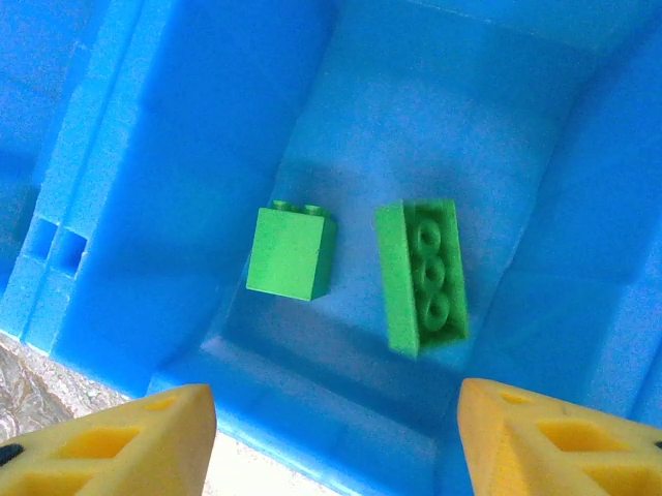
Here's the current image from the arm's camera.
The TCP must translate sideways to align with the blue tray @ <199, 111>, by 46 mm left.
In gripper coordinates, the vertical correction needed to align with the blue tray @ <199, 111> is 56 mm up.
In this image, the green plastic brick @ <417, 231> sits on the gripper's right.
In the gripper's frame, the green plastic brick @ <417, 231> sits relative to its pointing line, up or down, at 6 mm up.
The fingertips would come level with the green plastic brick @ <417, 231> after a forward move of 87 mm.
